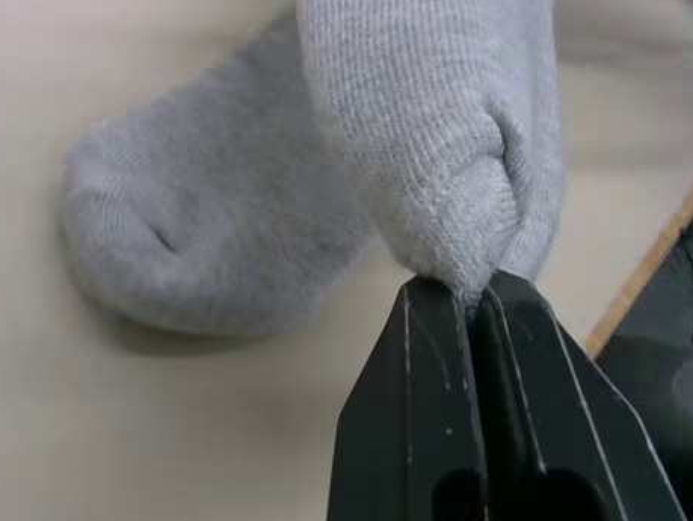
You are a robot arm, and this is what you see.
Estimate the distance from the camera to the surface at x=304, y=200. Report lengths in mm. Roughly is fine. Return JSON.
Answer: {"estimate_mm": 153}
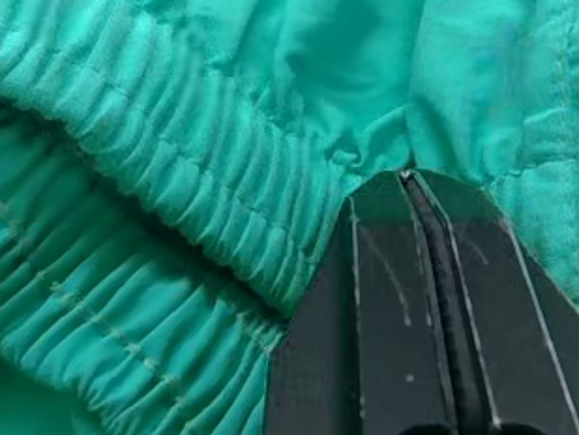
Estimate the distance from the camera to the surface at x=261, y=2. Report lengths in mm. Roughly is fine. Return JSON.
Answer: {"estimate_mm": 105}
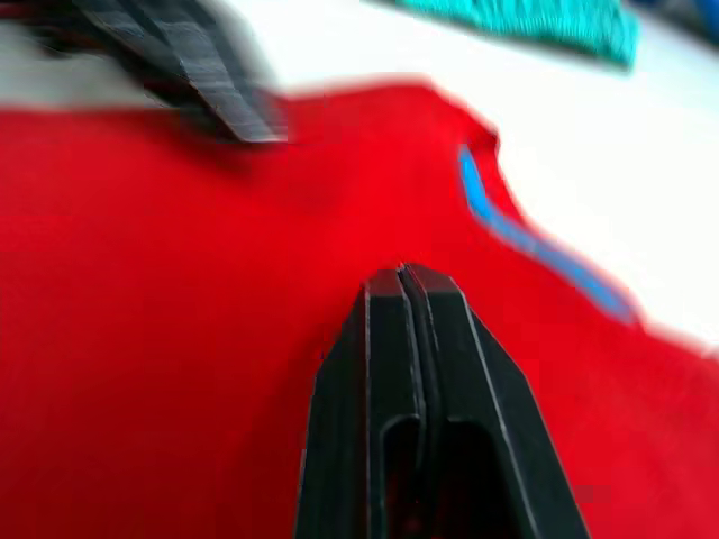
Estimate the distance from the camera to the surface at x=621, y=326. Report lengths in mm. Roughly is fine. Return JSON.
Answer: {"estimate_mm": 120}
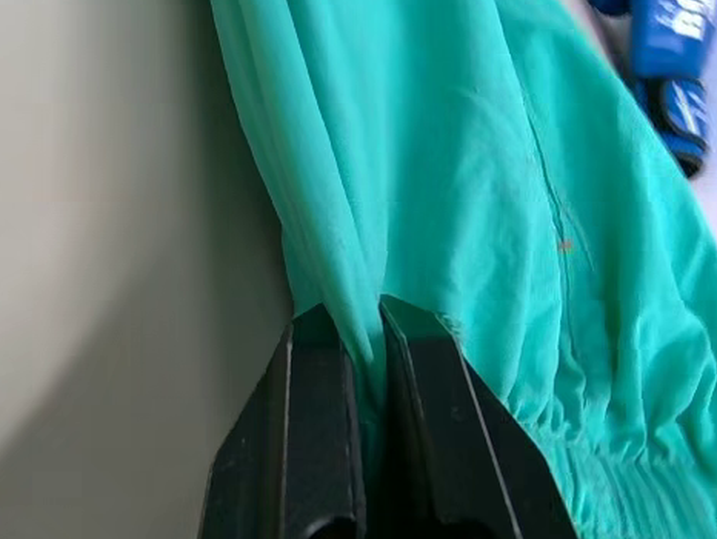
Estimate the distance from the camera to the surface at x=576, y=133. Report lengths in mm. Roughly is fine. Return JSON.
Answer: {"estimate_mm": 179}
